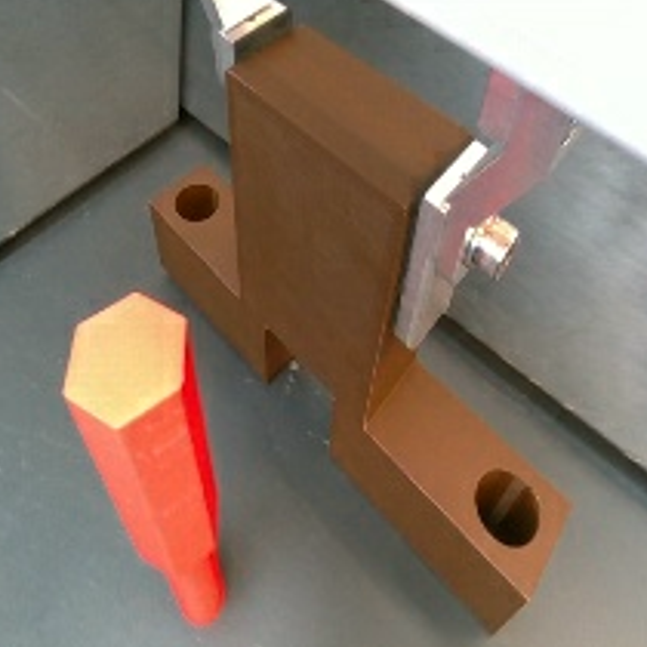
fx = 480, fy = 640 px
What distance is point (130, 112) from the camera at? Around 265 millimeters.
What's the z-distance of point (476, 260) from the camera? Around 116 millimeters.
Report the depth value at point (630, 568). Around 174 millimeters.
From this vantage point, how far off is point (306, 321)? Around 168 millimeters.
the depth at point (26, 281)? Around 222 millimeters.
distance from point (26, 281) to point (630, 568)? Around 267 millimeters.
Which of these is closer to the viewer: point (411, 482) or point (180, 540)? Point (180, 540).
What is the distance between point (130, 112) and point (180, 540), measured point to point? Around 215 millimeters.
